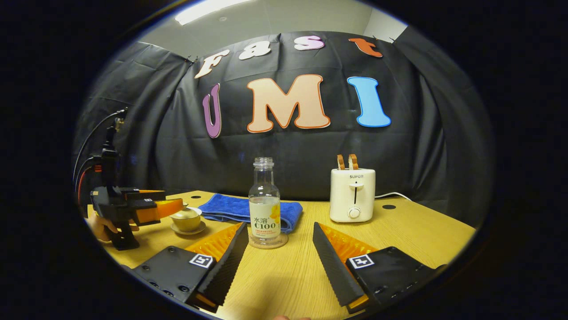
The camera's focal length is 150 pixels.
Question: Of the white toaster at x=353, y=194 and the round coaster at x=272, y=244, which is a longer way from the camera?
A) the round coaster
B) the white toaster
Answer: B

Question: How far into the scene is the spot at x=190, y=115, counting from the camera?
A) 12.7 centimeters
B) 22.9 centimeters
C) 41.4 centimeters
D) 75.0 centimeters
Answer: D

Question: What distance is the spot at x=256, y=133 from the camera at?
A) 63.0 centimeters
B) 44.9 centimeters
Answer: A

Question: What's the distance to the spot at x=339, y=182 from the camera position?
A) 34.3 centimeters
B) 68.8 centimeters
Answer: A

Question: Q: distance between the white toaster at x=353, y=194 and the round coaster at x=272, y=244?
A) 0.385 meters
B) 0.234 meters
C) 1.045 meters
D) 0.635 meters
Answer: B

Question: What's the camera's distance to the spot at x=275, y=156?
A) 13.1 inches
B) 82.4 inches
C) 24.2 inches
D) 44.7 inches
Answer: C

